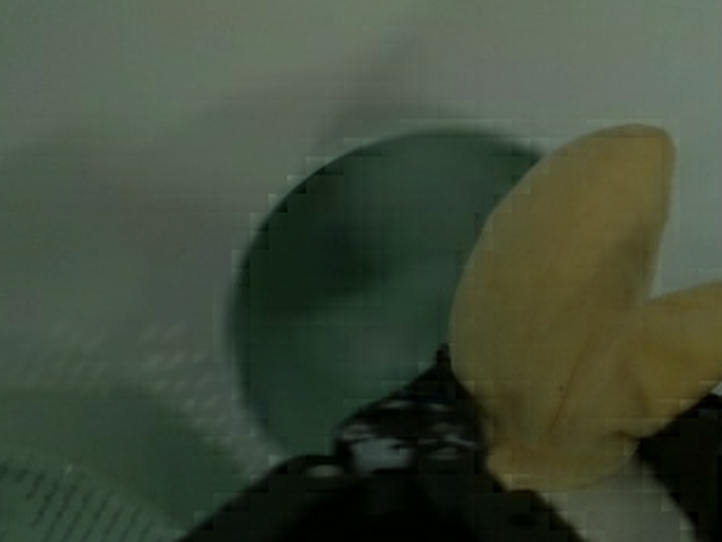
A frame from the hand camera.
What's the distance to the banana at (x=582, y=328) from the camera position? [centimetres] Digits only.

14.6

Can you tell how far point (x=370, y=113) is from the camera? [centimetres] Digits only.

29.1

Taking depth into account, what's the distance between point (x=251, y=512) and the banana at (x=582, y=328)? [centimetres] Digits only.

8.0

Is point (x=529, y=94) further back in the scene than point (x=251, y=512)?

yes

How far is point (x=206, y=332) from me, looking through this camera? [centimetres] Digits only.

28.0

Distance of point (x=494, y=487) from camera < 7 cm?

no

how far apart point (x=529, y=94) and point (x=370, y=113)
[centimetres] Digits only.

6.5

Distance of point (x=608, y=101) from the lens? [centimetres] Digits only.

28.3

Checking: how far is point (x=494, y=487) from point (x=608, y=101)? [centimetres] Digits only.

22.3

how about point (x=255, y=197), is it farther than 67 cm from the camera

no

